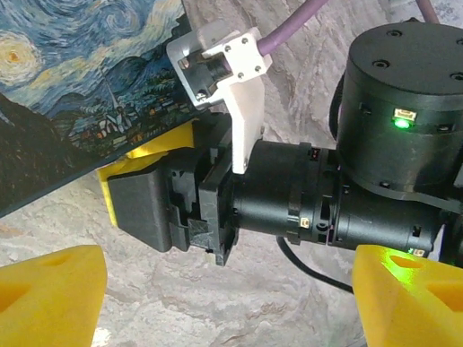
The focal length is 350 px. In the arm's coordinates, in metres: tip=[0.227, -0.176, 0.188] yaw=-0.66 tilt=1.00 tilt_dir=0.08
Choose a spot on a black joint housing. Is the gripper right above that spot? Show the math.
Black joint housing: at (416, 114)
Spot straight below the gripper: (5, 221)
Error right in the picture ≈ 0.065 m
Error up in the picture ≈ 0.047 m
Picture right, in the arm's axes = (cos(yaw), sin(yaw)) = (cos(-0.66), sin(-0.66)) = (0.790, -0.613)
Picture up, in the arm's axes = (-sin(yaw), cos(yaw)) = (0.613, 0.790)
Move = error right · picture right + error up · picture up = 0.065 · (0.790, -0.613) + 0.047 · (0.613, 0.790) = (0.080, -0.003) m
New position = tip + move = (0.227, -0.176) + (0.080, -0.003) = (0.307, -0.179) m
Distance to move = √(0.080² + (-0.003)²) = 0.080 m
Lined up (within 0.02 m)? 0.080 ≥ 0.02, so no
